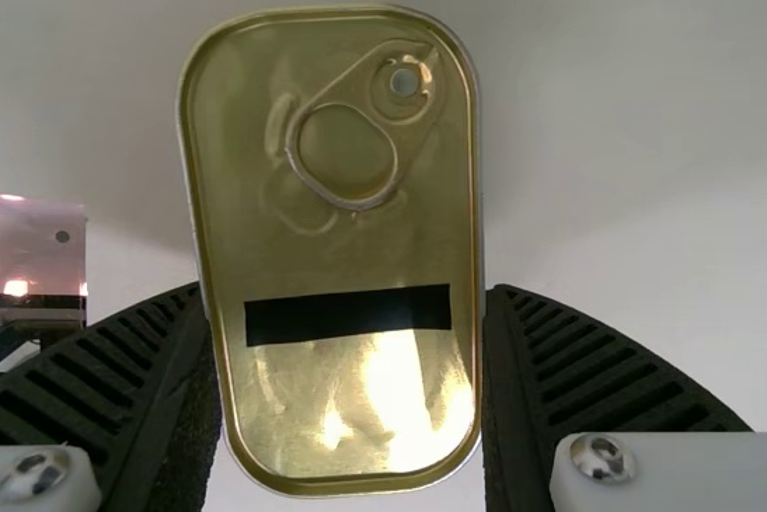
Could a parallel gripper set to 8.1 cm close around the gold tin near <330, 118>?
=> yes
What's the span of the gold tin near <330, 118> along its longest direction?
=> approximately 10.0 cm
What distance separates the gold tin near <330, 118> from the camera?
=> approximately 10.6 cm
